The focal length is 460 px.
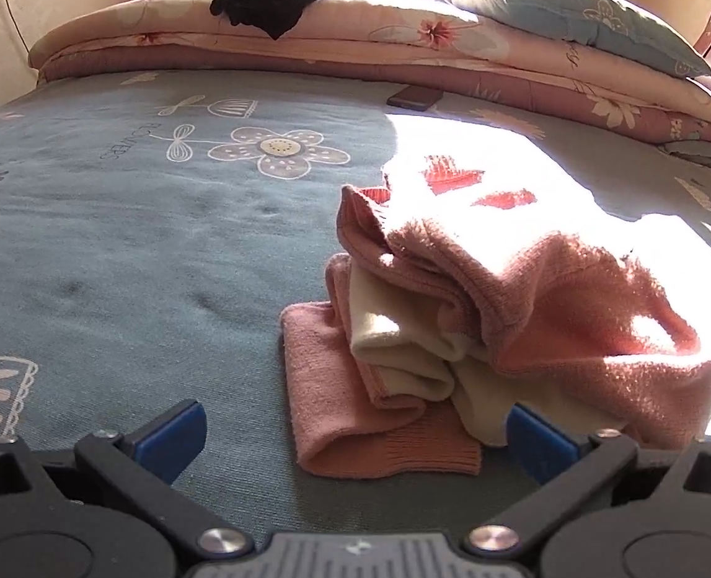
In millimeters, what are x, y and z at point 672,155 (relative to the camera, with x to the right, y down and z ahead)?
(784, -333, 916)

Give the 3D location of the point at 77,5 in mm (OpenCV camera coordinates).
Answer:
(-1226, -1256, 1479)

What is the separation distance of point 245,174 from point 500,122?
529 millimetres

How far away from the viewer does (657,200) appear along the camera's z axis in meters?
0.620

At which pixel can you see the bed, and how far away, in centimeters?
(83, 248), 36.1 centimeters

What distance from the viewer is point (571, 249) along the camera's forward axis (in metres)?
0.223

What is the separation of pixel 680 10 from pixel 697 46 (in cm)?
39.2

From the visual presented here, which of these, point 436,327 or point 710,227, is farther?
point 710,227

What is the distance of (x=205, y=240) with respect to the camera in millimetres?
388

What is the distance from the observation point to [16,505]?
5.5cm

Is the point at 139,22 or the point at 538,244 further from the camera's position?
the point at 139,22

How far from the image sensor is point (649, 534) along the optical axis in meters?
0.051

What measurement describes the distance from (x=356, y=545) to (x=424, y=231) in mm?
171

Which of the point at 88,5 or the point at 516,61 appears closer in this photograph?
the point at 516,61

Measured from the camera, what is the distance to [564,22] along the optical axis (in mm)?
824

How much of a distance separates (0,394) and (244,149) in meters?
0.419

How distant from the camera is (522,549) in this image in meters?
0.056

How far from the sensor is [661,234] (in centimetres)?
51.8
